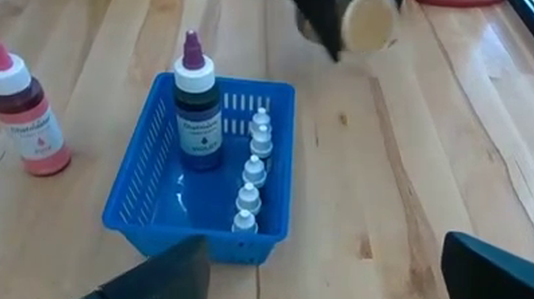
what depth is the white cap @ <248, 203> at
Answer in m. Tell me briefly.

That's 0.30 metres.

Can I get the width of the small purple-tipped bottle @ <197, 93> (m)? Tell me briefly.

Maybe 0.03 metres.

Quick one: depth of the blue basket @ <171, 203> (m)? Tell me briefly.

Somewhere near 0.34 metres.

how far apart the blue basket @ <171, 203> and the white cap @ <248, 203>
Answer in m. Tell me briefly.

Looks like 0.08 metres.

